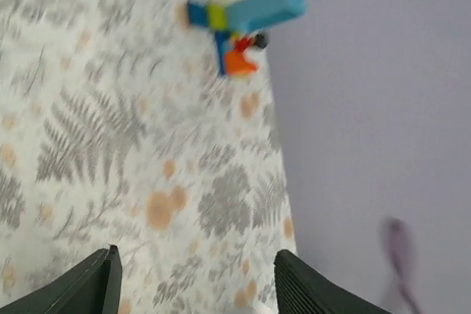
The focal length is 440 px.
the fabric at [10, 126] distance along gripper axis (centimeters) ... 19.2
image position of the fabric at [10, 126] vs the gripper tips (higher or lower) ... higher
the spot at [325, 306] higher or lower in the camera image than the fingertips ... lower
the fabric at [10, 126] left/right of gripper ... left
